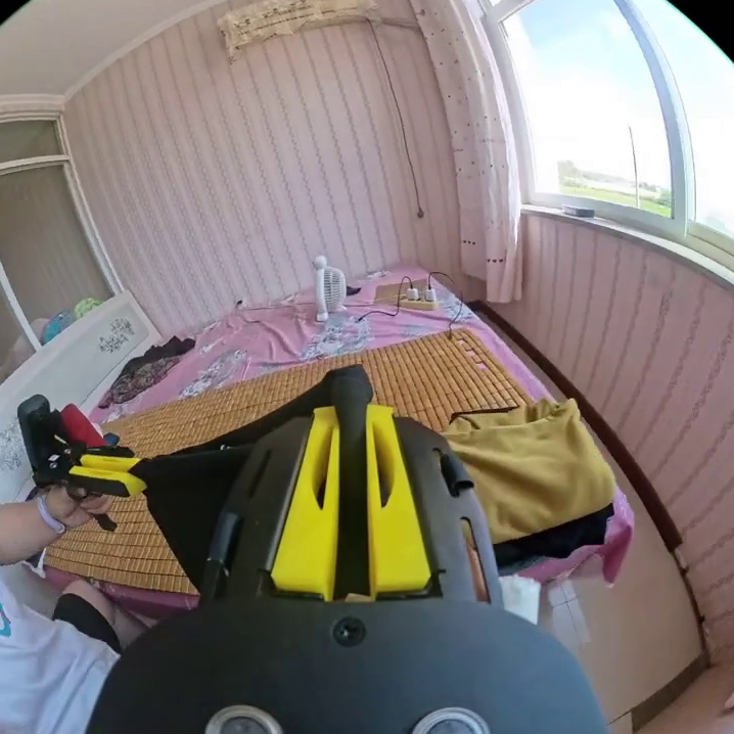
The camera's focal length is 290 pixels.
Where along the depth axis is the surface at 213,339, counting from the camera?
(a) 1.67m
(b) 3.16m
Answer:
(a)
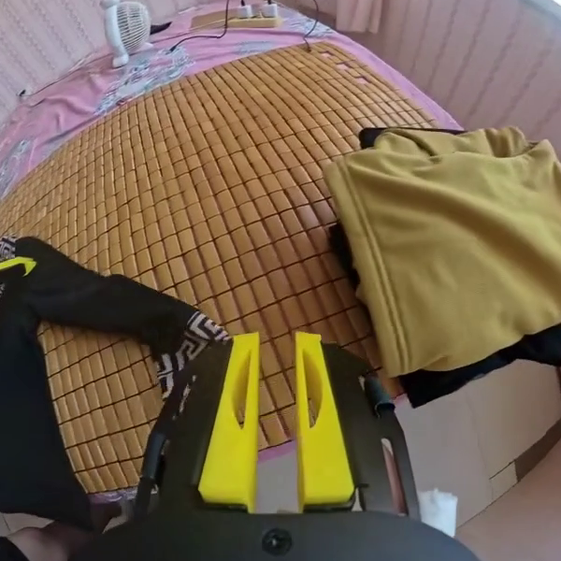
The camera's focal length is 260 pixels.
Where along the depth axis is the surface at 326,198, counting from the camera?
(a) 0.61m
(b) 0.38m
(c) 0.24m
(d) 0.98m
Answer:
(b)
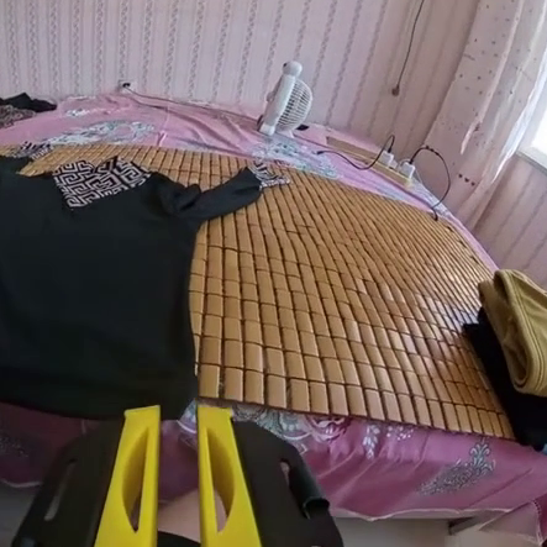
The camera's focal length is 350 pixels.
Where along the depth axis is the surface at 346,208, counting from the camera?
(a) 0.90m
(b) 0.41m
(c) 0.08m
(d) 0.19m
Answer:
(a)
